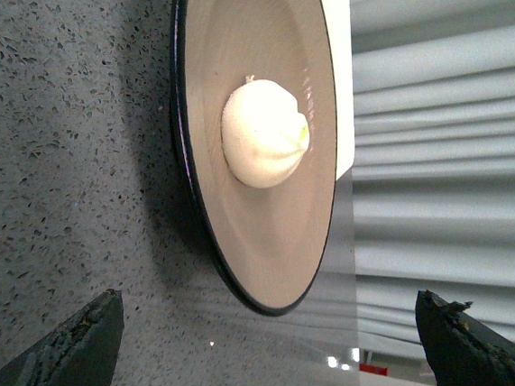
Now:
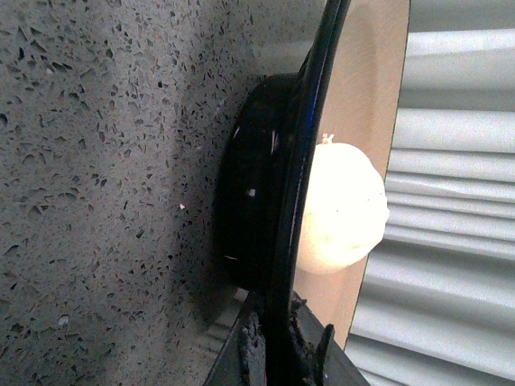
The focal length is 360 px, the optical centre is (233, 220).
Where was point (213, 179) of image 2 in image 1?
[166, 131]
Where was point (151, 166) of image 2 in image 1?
[110, 122]
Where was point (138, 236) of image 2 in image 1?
[111, 174]
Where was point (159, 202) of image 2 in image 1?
[123, 149]
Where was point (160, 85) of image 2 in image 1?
[104, 62]
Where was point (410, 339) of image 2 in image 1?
[414, 268]
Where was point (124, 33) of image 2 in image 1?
[67, 30]
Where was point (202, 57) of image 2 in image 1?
[134, 37]
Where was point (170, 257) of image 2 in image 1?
[141, 191]
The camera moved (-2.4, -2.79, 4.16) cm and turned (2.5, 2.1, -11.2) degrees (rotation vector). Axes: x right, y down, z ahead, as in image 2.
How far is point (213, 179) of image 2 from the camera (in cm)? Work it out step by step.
Match in image 1: (166, 131)
Lens distortion: small
With the camera's turn undone = (166, 131) rotated by (-2.5, -2.1, 11.2) degrees = (170, 134)
Shift in y = 134 - 179 = -45 px
Pixels from centre = 134 - 220 = -86 px
Depth = (focal length * move down - pixels from centre * move ahead) / shift = (360 * (-2.79) - (-86) * 4.16) / (-45) = (-1004.4 - (-357.76)) / (-45) = -646.64 / (-45) = 14.4 cm
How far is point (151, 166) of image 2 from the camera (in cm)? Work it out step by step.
Match in image 1: (110, 122)
Lens distortion: small
With the camera's turn undone = (110, 122) rotated by (-2.5, -2.1, 11.2) degrees = (117, 114)
Shift in y = 114 - 166 = -52 px
Pixels from centre = 114 - 220 = -106 px
Depth = (focal length * move down - pixels from centre * move ahead) / shift = (360 * (-2.79) - (-106) * 4.16) / (-52) = (-1004.4 - (-440.96)) / (-52) = -563.44 / (-52) = 10.8 cm
